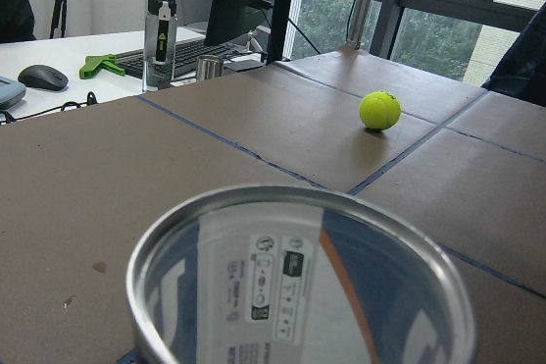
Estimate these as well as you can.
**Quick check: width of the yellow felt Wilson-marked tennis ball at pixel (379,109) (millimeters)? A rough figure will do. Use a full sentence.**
The width of the yellow felt Wilson-marked tennis ball at pixel (379,109) is 64 mm.

